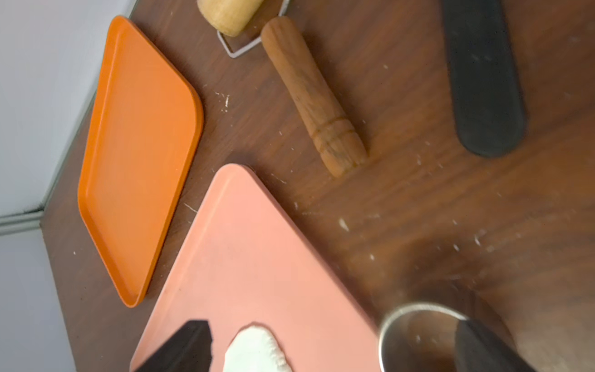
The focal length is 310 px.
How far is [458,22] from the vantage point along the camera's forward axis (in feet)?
0.50

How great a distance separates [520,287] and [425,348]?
69 mm

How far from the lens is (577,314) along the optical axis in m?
0.15

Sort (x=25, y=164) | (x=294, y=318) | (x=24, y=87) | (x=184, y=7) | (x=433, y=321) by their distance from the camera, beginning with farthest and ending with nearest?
(x=25, y=164) → (x=24, y=87) → (x=184, y=7) → (x=294, y=318) → (x=433, y=321)

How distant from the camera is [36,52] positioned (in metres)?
0.42

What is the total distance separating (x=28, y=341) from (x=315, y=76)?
0.79 m

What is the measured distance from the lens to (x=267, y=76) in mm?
256

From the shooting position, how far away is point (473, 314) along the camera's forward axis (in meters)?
0.16

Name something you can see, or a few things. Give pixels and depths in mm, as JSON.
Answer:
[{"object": "black-handled scraper", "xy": [477, 30], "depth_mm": 147}]

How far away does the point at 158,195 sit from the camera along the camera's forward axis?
14.90 inches

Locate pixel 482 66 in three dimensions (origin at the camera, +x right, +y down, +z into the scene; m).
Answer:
(0.095, -0.057, 0.148)

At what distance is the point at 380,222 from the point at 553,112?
111mm

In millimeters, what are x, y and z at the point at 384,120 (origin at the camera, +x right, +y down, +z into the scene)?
(58, -41, 198)

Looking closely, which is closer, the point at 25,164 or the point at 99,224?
the point at 99,224

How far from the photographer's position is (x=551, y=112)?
0.14 m

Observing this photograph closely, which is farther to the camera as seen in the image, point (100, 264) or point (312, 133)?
point (100, 264)

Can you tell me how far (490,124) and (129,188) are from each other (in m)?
0.42

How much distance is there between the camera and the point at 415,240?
0.637 ft
